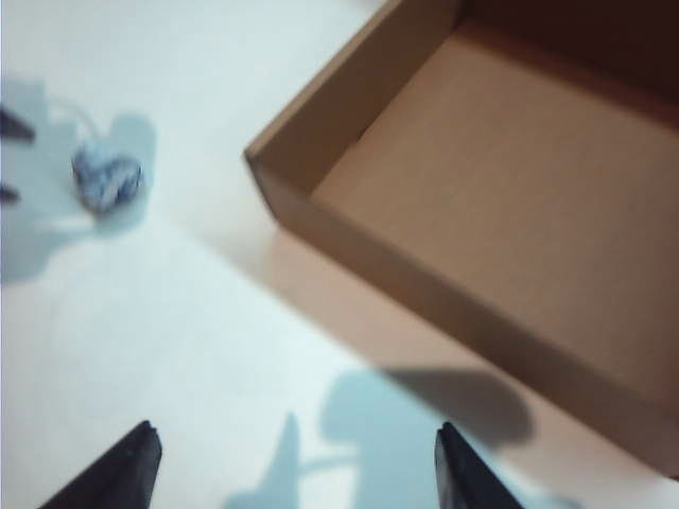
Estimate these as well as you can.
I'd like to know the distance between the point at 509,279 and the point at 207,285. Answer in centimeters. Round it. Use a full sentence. Measured point to point, the point at 509,279 and the point at 207,285 are 15 centimeters apart.
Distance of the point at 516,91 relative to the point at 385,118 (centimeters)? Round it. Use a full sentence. As the crow flies, the point at 385,118 to the point at 516,91 is 8 centimeters.
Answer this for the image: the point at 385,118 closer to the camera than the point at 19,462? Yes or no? No.
